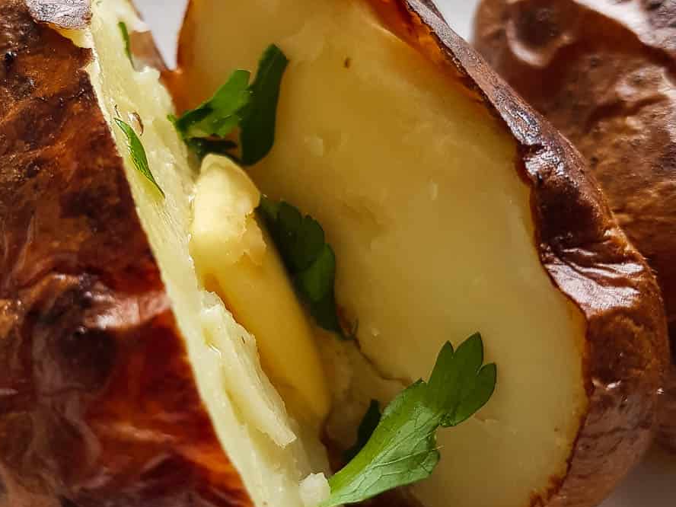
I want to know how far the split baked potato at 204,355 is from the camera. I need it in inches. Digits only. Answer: 8.1
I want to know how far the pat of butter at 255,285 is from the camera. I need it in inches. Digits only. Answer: 8.9
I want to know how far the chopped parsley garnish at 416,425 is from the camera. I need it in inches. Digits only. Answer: 8.7
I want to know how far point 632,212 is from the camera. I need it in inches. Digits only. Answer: 9.8
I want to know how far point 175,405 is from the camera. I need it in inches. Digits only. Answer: 7.7
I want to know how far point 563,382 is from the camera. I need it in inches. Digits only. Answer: 8.6
